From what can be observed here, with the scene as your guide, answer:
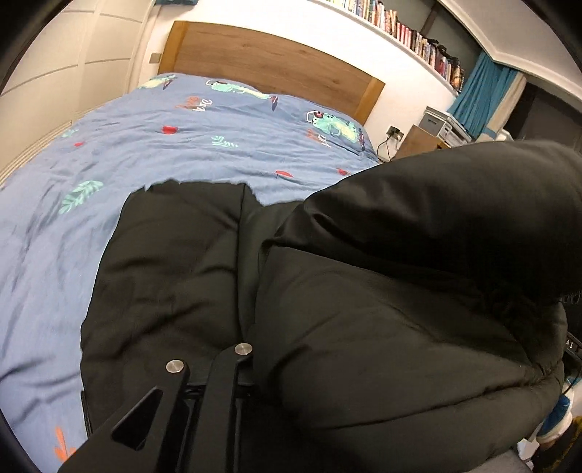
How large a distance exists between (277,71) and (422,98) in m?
1.207

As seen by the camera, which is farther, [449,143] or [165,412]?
[449,143]

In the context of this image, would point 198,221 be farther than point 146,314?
Yes

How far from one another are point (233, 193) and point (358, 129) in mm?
1222

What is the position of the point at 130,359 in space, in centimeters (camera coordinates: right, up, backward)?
(-9.9, -6.7, -9.4)

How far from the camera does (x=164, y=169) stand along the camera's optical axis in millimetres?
347

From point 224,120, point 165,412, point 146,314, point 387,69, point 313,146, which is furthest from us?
point 387,69

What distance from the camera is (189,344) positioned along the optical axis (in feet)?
0.376

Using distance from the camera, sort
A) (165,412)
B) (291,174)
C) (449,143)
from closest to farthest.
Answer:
(165,412), (291,174), (449,143)

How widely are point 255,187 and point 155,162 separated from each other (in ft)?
0.697

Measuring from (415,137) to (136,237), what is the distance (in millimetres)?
2002

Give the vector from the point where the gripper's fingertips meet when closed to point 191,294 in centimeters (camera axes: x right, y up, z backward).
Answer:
(-6.8, 0.4, -0.3)

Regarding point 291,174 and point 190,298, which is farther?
point 291,174

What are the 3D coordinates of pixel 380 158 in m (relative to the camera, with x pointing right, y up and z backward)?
(0.684, 0.711, -1.604)

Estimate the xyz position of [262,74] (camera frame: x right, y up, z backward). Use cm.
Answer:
(-21.3, 113.4, -113.9)

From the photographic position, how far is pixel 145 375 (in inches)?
3.46

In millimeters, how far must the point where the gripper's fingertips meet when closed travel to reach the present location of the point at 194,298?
65

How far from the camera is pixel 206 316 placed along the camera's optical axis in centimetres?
12.7

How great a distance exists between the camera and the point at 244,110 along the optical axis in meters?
0.807

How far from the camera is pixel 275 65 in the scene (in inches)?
43.46

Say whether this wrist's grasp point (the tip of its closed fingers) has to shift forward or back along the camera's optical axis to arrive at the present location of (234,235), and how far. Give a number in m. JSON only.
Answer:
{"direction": "forward", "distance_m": 0.059}

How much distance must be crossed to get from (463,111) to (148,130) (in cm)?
230.9

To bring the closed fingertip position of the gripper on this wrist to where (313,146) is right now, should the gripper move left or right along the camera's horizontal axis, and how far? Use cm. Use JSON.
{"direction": "right", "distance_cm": 6.7}

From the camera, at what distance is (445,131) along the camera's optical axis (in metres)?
1.298

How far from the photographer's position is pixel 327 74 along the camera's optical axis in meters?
1.182

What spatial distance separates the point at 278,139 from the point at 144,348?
0.726 m

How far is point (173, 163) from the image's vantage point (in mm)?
369
